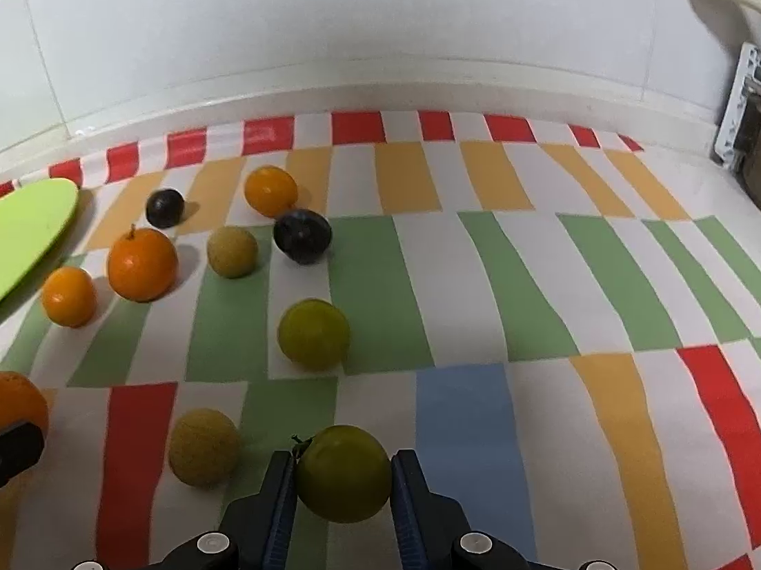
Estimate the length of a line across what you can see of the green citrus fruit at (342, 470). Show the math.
Actual size ~ 2.8 cm
Edges: (341, 424), (345, 523)
Size in the image = sqrt((345 - 341)**2 + (523 - 424)**2) = 99 px
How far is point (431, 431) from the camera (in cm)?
15.4
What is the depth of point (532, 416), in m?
0.154
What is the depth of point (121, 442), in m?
0.158
